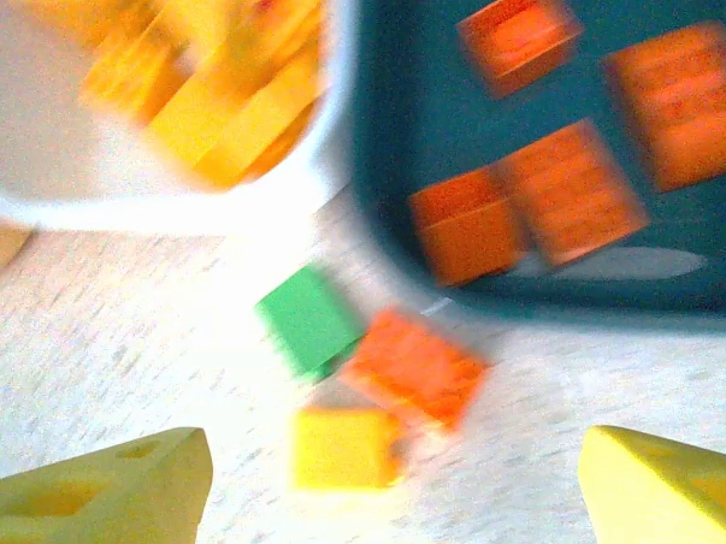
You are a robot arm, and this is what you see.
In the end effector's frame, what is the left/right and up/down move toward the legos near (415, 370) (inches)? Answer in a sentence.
In the gripper's own frame, pointing the fingers straight at the legos near (415, 370) calls for a shift of 0.4 in to the right and 1.6 in down.
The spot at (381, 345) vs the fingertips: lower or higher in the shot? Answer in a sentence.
The spot at (381, 345) is higher in the shot.
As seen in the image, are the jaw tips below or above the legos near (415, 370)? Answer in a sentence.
In the image, the jaw tips are below the legos near (415, 370).
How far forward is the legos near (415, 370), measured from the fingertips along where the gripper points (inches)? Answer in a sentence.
The axial distance from the jaws to the legos near (415, 370) is 3.0 in.
